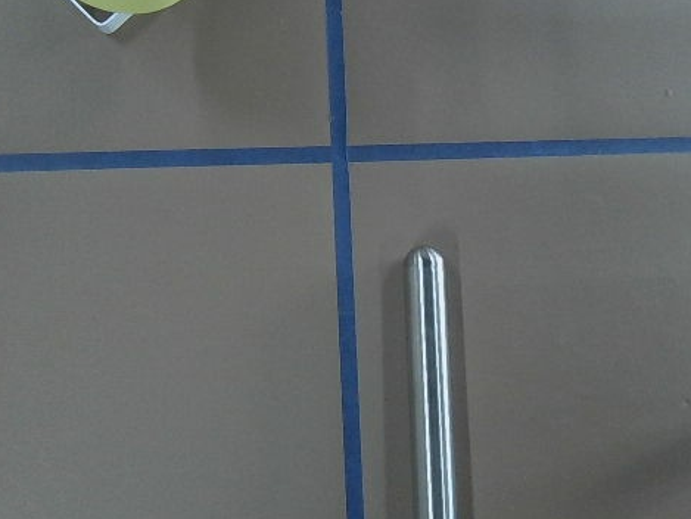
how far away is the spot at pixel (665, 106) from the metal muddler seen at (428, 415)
about 0.238 metres
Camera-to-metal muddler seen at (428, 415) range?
about 0.392 metres
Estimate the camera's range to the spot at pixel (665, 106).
about 0.411 metres
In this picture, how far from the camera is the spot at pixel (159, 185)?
about 0.394 metres
